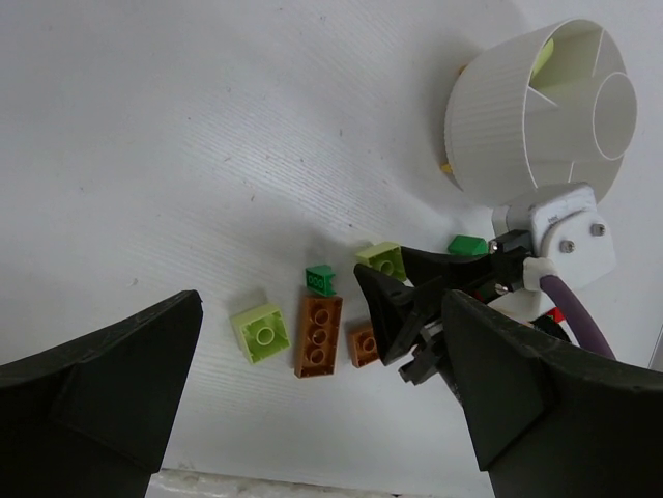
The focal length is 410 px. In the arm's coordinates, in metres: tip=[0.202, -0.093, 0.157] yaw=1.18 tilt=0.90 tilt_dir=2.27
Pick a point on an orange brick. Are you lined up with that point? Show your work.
Orange brick: pixel (321, 311)
Going straight down, the gripper lands at: (214, 256)
Gap right in the image ≈ 0.081 m
Gap up in the image ≈ -0.049 m
Image right, in the arm's axes = (cos(yaw), sin(yaw)) = (cos(1.18), sin(1.18)) = (0.381, 0.925)
Image up, in the arm's axes = (-sin(yaw), cos(yaw)) = (-0.925, 0.381)
Move = gap right × image right + gap up × image up = 0.081 × (0.381, 0.925) + (-0.049) × (-0.925, 0.381) = (0.076, 0.056) m
Target = tip + move = (0.202, -0.093) + (0.076, 0.056) = (0.278, -0.037) m
Distance to move = √(0.076² + 0.056²) = 0.094 m
Lined up (within 0.02 m)? 0.094 ≥ 0.02, so no
